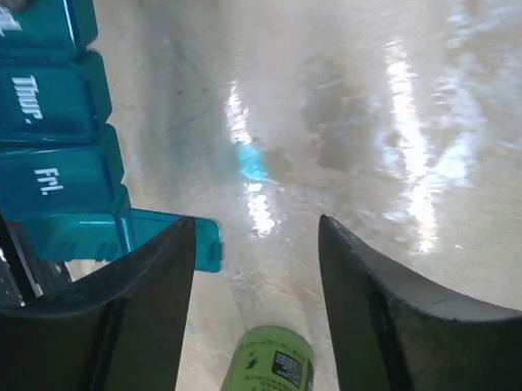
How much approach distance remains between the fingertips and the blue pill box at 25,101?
1.8 centimeters
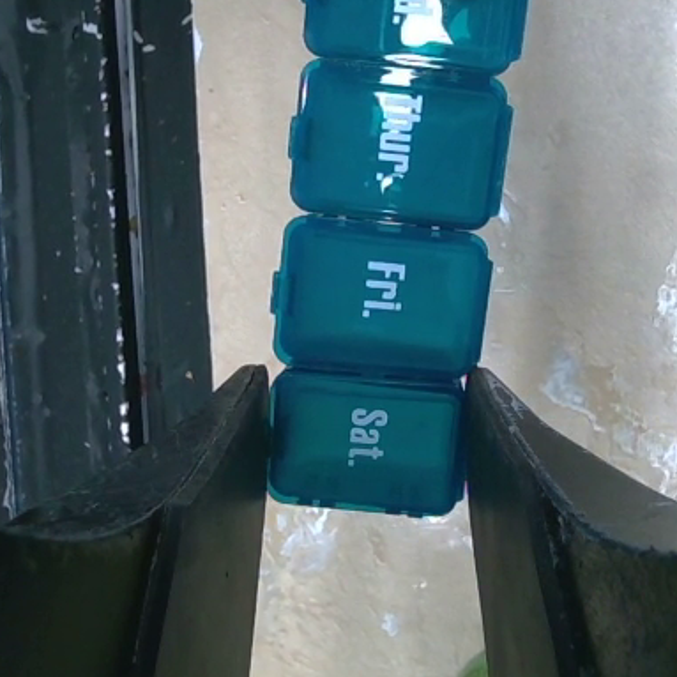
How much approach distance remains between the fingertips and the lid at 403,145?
2.1 centimeters
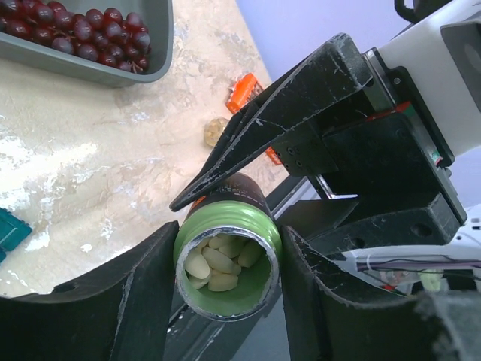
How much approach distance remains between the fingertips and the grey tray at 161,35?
35.1 centimeters
